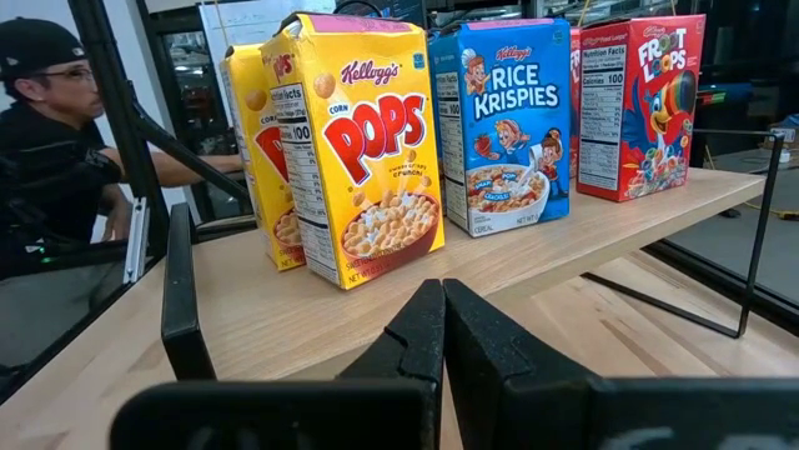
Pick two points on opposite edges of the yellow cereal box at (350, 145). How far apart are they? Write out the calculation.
Real size ~ 8.7 cm
Endpoints: (287, 158), (434, 129)
Apparent size = sqrt((434 - 287)**2 + (158 - 129)**2) = 150 px
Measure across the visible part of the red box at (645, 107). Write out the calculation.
Real size ~ 9.2 cm
Endpoints: (580, 106), (694, 109)
Apparent size = sqrt((694 - 580)**2 + (109 - 106)**2) = 114 px
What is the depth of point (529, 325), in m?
0.416
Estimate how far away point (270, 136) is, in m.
0.243
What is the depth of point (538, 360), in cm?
6.4
